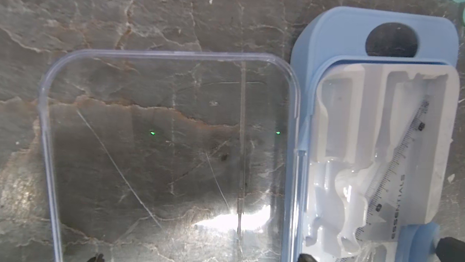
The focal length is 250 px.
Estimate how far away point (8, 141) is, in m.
0.091
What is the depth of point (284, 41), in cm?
12.1
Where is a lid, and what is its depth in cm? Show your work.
Pixel: (169, 130)
Edges: (50, 206), (293, 208)
Apparent span = sqrt((293 - 50)^2 + (208 - 206)^2) = 243 px
Real span: about 11.3 cm
Distance from the camera = focal length * real span / apparent span = 250 * 11.3 / 243 = 11.6 cm
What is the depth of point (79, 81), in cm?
9.5
